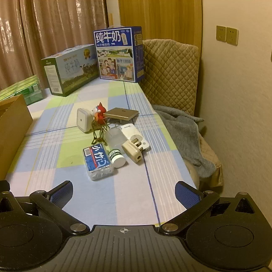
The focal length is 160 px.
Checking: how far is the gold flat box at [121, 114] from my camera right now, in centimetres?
48 centimetres.
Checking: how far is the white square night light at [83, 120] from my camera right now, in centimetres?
45 centimetres.
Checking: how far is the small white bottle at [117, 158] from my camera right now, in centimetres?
34 centimetres.
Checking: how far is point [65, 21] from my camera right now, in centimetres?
115 centimetres.
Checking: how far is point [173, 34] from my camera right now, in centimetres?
76 centimetres.
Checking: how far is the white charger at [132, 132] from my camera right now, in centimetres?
43 centimetres.
